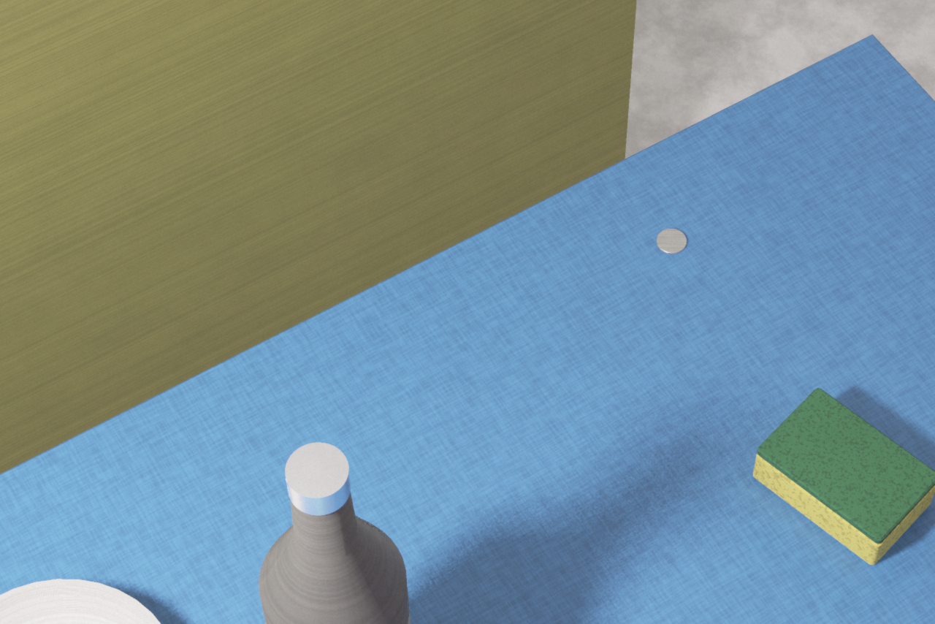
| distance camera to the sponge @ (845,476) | 1.3 metres |
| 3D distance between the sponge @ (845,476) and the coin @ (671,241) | 0.2 metres |
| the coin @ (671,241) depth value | 1.5 metres |
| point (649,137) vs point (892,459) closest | Point (892,459) |
